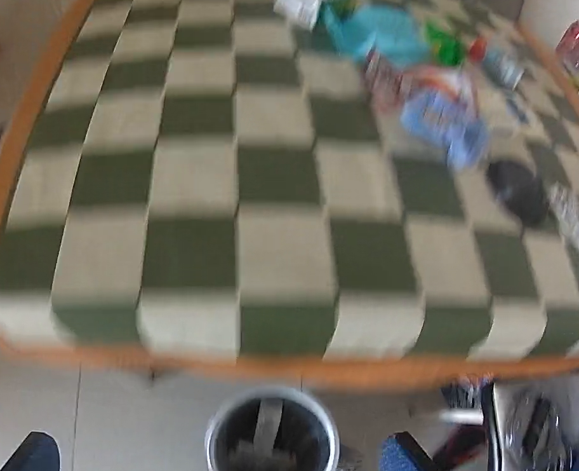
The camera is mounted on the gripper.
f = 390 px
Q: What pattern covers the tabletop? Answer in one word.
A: Checkered
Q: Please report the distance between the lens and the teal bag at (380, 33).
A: 428 millimeters
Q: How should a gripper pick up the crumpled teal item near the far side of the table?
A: Pinch a raised fold gently and lift slowly, since it looks thin and flexible.
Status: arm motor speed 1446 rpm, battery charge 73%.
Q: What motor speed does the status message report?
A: 1446 rpm
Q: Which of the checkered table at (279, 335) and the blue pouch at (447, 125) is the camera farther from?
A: the blue pouch
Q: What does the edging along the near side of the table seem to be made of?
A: It looks like orange-brown wood, though the photo is blurry.
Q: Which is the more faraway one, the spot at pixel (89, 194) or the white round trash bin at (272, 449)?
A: the white round trash bin at (272, 449)
